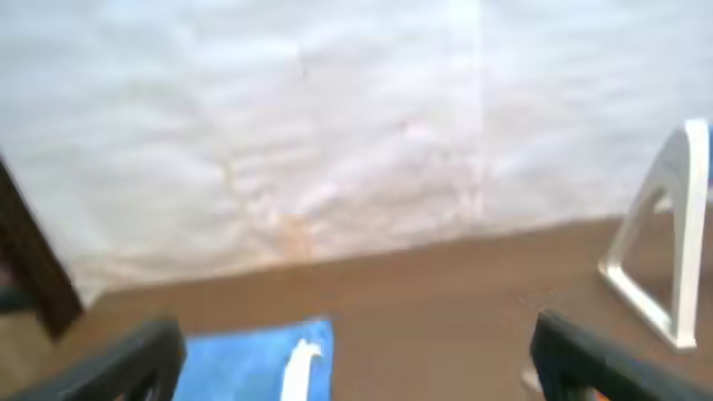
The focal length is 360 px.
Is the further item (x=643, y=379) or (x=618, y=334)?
(x=618, y=334)

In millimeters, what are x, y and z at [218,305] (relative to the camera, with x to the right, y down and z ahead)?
(-241, 193, 670)

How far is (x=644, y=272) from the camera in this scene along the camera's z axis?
0.594 m

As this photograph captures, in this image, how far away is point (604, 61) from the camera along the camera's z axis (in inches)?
24.77

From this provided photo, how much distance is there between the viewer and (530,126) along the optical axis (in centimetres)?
66.8

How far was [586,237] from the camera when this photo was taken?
69.5 centimetres

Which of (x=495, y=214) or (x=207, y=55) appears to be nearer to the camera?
(x=207, y=55)

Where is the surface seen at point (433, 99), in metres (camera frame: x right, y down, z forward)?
(0.152, -0.181, 0.640)

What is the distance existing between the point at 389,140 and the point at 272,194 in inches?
9.59

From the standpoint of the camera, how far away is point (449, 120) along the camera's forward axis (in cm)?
65.7

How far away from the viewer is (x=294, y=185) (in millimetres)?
690

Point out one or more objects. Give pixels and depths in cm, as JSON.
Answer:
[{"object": "cloth", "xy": [252, 360], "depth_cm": 54.3}]

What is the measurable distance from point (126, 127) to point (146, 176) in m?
0.093

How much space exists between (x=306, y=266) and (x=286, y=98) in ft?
1.091

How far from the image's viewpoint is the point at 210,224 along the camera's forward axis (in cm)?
71.2

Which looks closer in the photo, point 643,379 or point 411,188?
point 643,379

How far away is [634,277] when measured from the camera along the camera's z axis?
1.925ft

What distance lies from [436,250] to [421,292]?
0.129 metres
